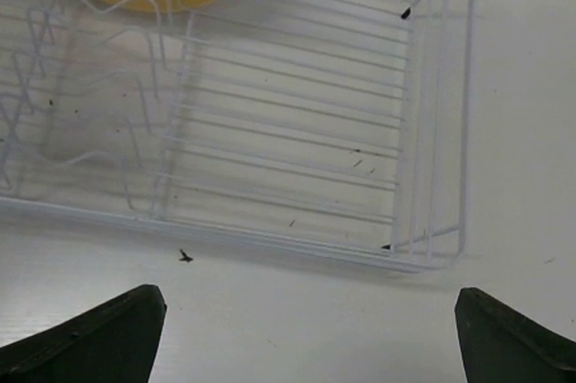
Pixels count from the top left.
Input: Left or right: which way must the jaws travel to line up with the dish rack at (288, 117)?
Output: I'm going with left.
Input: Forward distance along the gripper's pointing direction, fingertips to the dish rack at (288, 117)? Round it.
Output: I'd say 28 centimeters.
